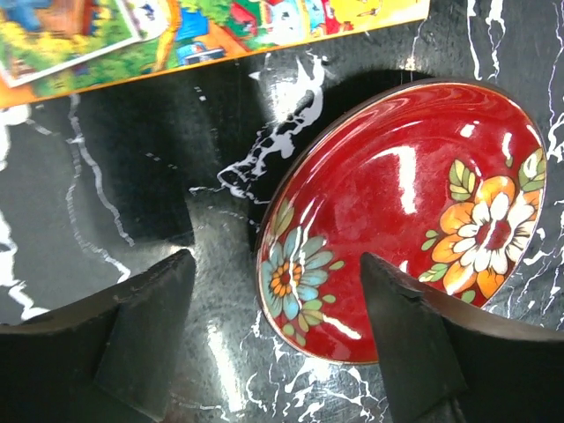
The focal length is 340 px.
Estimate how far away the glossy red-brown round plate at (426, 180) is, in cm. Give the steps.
Physical size ≈ 15.0 cm
Edge pixels: (259, 290), (540, 142)
Size in pixels = √((540 − 259)² + (290 − 142)²) = 318 px
Distance from the camera = focal length × physical size / size in pixels = 340 × 15.0 / 318 = 16.0 cm
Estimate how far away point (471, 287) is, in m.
0.206
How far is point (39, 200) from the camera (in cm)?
13.2
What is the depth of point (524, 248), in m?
0.195
